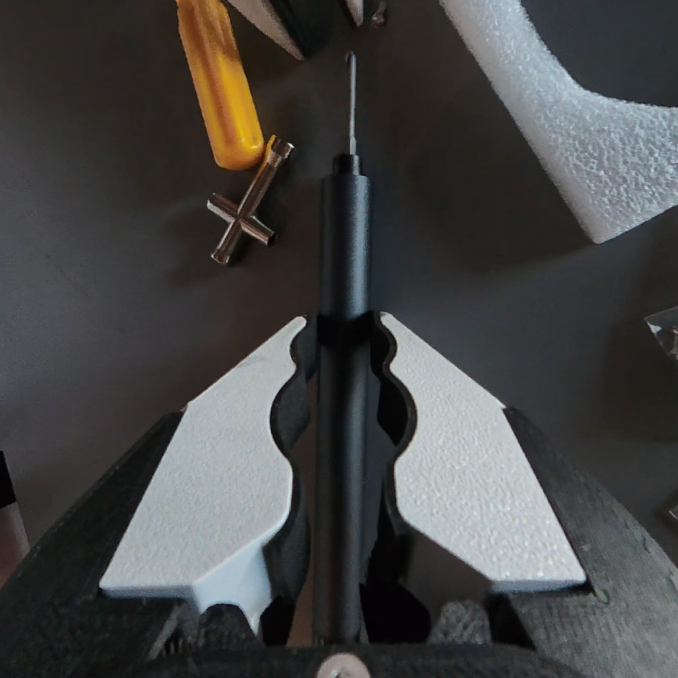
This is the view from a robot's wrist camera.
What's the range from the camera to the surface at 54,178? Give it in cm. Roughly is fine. Around 19 cm.
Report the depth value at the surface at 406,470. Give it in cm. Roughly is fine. I'd say 8 cm.
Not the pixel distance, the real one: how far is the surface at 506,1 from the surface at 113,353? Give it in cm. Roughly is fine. My estimate is 17 cm.
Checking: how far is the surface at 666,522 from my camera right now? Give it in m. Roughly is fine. It's about 0.13 m away.
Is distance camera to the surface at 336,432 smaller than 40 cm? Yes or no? Yes.
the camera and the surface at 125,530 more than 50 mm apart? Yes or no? Yes.
